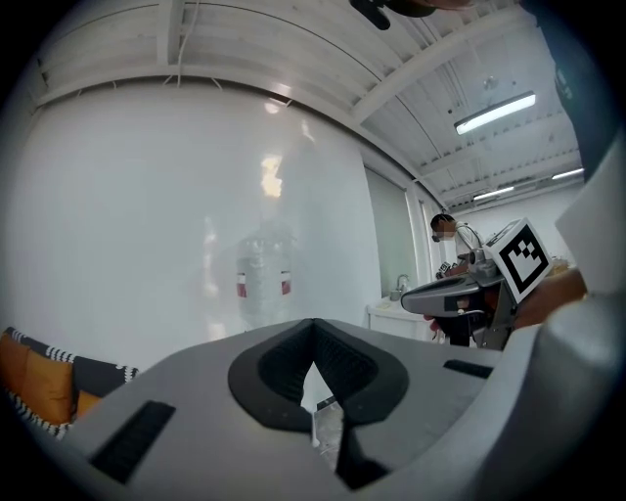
What's the length of the vector from the bottle near (262, 284) to pixel (281, 208)? I need it in millimetres. Answer in a sentence.
The real-world distance between the bottle near (262, 284) and pixel (281, 208) is approximately 543 millimetres.
Compare the depth of the bottle near (262, 284) and pixel (370, 304); which is closer to the camera? Answer in a sentence.
Comparing how far the bottle near (262, 284) and pixel (370, 304) are from the camera, the nearer is the bottle near (262, 284).
How far off is pixel (347, 162) from whoever took this picture? I need it in millimetres. Tell me briefly.
In camera coordinates, pixel (347, 162) has a depth of 1388 millimetres.
what depth is pixel (305, 213) at
I need it in millimetres. Tell me briefly.
Looking through the camera, pixel (305, 213) is about 1017 millimetres away.
Between pixel (280, 297) and pixel (279, 210), which is at greater depth? Answer in a sentence.
Looking at pixel (280, 297) and pixel (279, 210), the one further back is pixel (279, 210).
What depth would a depth sensor at the camera report for pixel (281, 208)? I need it in millimetres. Tell me briefly.
Along the camera's viewing axis, pixel (281, 208) is 927 millimetres out.
Estimate how far from the lens pixel (223, 187) is. I need it in millimetres. Tell me briefly.
From the lens, pixel (223, 187) is about 757 millimetres away.
